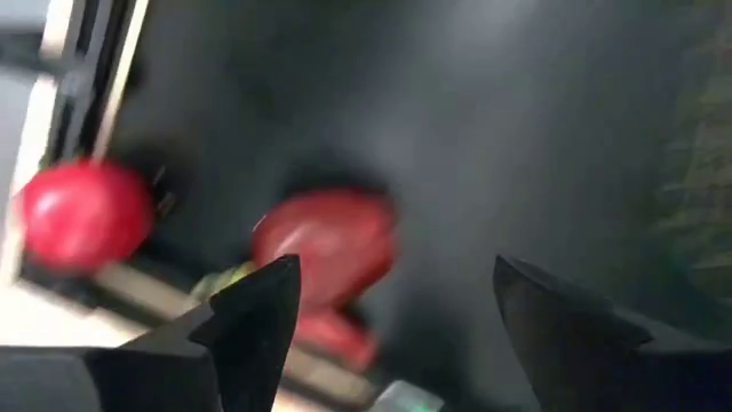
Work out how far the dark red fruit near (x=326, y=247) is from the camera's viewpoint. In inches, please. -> 8.6 inches
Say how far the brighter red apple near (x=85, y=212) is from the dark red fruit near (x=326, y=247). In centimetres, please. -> 14.6 centimetres
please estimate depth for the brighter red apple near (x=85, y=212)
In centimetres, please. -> 21.9 centimetres
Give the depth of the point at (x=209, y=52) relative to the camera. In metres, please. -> 0.221 metres
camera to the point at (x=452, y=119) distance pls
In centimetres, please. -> 22.6 centimetres
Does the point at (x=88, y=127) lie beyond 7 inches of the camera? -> yes
